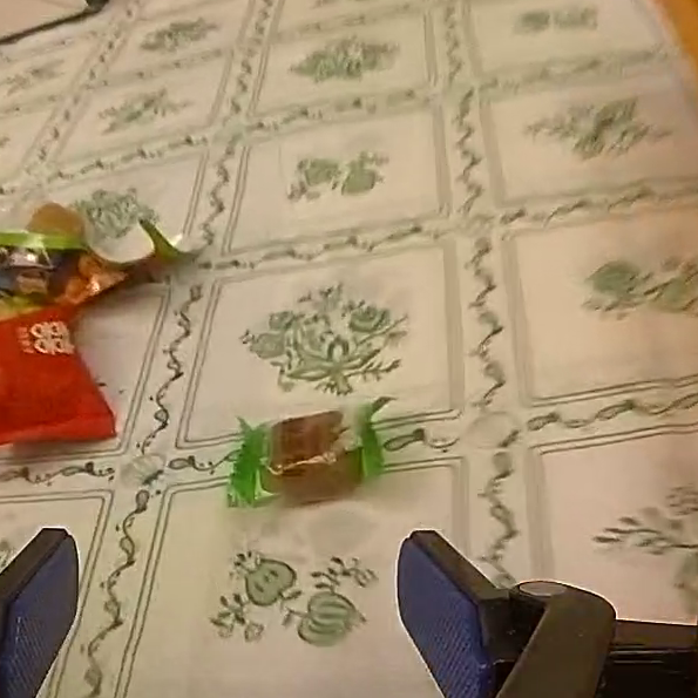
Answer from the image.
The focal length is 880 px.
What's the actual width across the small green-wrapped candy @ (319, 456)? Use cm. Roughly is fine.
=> 2 centimetres
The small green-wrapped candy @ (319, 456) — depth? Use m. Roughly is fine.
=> 0.22 metres
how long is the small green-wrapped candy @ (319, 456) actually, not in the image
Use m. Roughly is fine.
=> 0.04 metres
